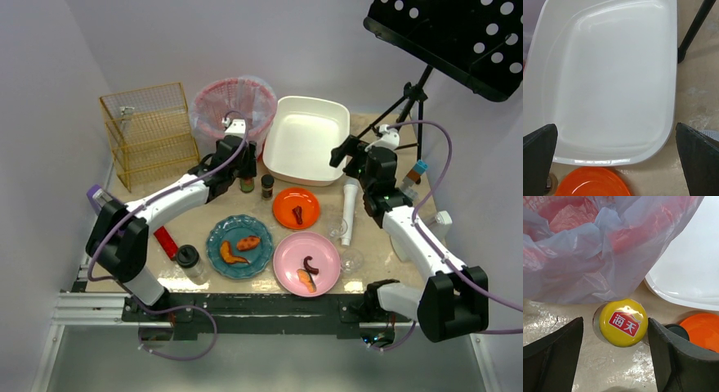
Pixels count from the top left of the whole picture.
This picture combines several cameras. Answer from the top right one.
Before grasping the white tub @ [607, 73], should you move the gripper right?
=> No
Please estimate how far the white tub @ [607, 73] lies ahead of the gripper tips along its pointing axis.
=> About 0.225 meters.
